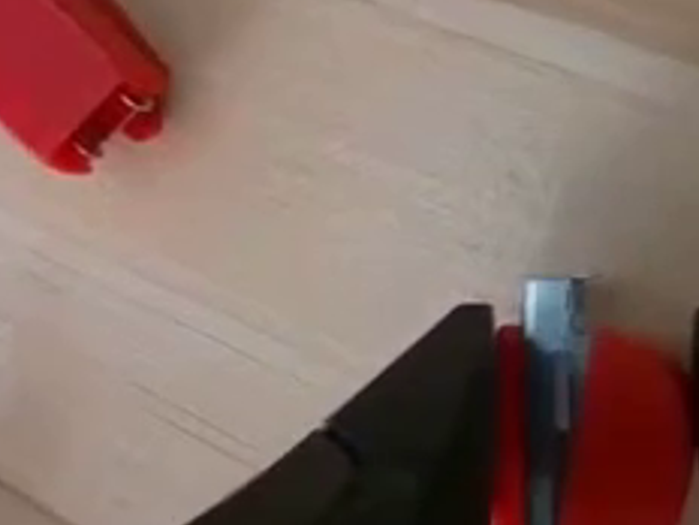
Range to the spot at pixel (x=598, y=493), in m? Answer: 0.085 metres.
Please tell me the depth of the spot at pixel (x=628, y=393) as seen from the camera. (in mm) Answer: 86 millimetres.
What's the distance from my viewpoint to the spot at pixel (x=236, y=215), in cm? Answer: 11.1 centimetres.
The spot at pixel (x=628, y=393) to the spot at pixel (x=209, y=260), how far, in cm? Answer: 4.9 centimetres.
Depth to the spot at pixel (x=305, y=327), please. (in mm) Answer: 107 millimetres.
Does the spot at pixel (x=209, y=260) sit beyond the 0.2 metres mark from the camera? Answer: No.
